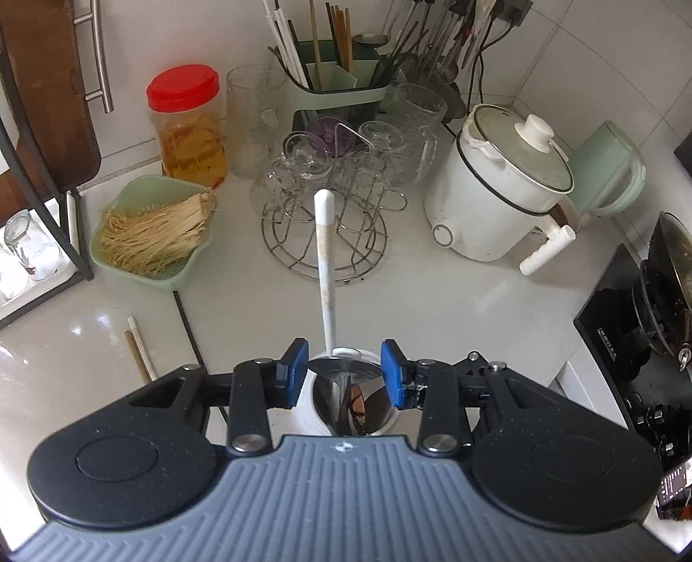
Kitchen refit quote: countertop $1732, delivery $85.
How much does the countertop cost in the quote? $1732
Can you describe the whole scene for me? A black gripper with blue fingertips is over a pale kitchen counter, around a white container with a long white handle sticking up from it. Behind it are a wire rack with glasses, a green holder full of utensils, a jar with a red lid and a white pot with a glass lid. A green bowl of thin, pale strands sits to the left, and part of a black stove shows on the right.
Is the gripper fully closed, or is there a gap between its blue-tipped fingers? There's a gap between them
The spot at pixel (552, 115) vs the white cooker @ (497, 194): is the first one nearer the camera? nope
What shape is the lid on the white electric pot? Round
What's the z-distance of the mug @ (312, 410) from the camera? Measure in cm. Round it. 21 centimetres
